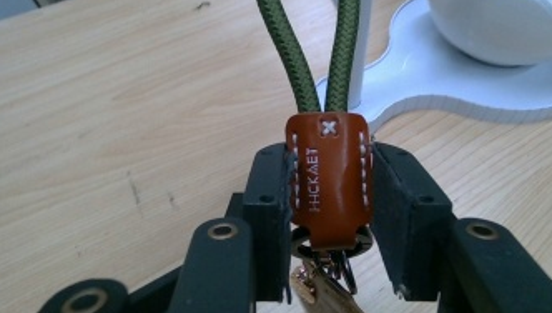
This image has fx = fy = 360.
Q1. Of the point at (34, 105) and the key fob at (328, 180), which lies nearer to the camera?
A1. Pretty sure it's the key fob at (328, 180).

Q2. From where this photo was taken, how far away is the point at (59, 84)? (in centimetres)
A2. 33 cm from the camera.

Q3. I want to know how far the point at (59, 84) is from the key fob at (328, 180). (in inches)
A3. 13 in

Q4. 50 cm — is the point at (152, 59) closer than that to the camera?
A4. yes

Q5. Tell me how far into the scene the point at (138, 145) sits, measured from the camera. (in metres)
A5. Estimated at 0.28 m.

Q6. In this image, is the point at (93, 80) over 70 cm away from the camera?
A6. no

